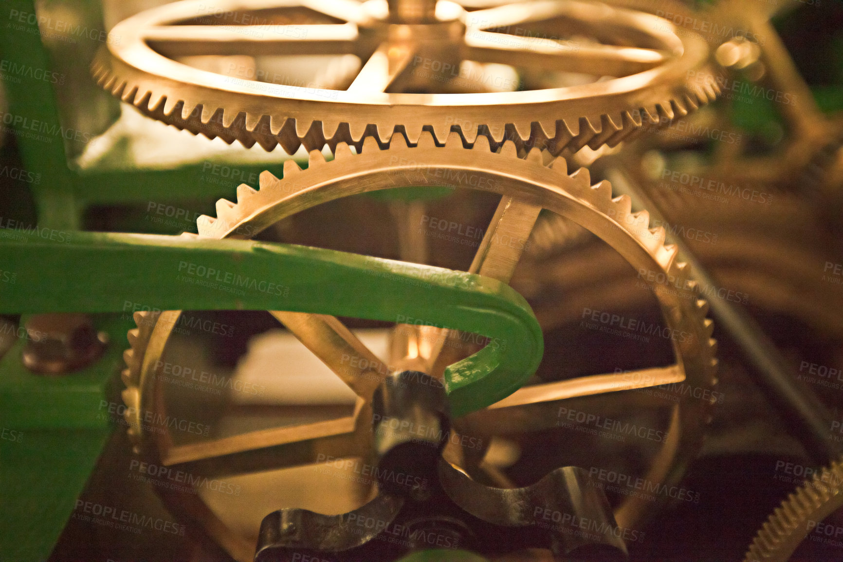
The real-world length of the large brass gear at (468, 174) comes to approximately 0.183 m.
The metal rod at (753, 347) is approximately 0.012 m in width.
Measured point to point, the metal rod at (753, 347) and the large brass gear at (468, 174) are 0.164 m apart.
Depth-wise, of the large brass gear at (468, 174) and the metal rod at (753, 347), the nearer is the large brass gear.
